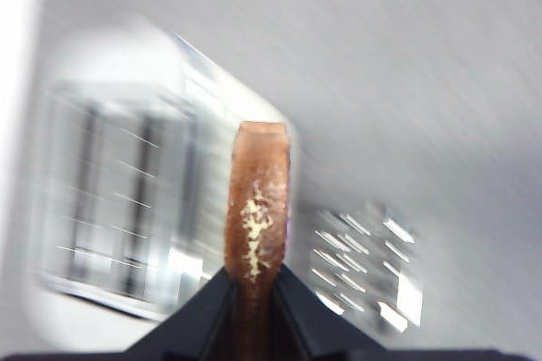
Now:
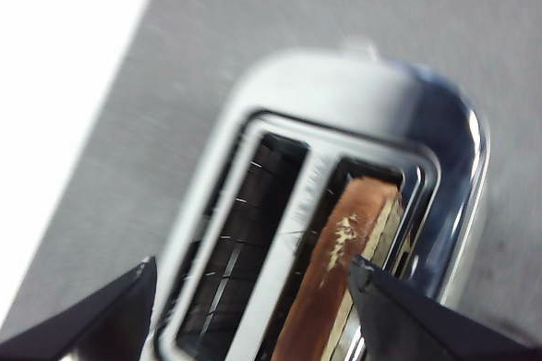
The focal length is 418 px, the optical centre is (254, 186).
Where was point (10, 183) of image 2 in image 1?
out of view
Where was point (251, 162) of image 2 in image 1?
[71, 123]
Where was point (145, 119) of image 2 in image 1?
[30, 121]
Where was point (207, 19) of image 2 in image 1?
[61, 21]
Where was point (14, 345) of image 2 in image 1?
on the gripper
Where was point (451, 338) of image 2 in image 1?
on the gripper
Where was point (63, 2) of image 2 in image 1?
out of view
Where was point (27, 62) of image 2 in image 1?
out of view
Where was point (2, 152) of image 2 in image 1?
out of view
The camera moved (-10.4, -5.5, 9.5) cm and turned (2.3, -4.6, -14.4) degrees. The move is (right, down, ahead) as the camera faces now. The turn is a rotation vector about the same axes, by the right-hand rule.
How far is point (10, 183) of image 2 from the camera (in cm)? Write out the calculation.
Same point in image 1: out of view, so can't triangulate
Depth by eye ≈ 53.8 cm
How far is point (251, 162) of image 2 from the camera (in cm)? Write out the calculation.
Same point in image 1: (71, 123)
Lens distortion: small
With the camera's turn undone = (71, 123) rotated by (-2.3, 4.6, 14.4) degrees = (129, 104)
Shift in x = 129 − 251 = -122 px
Pixels from centre = 129 − 254 = -125 px
Depth = (focal length × move right − pixels from centre × move ahead) ÷ shift = (418 × (-10.4) − (-125) × 9.5) ÷ (-122) = (-4347.2 − (-1187.5)) ÷ (-122) = -3159.7 ÷ (-122) = 25.9 cm
